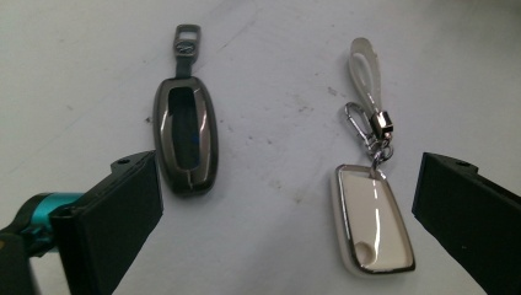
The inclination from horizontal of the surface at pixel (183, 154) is 4 deg.
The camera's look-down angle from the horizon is 62 deg.
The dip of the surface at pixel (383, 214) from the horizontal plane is 1 deg.
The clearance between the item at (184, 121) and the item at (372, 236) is 7 cm.
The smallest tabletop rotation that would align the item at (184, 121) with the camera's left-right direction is 80 deg.
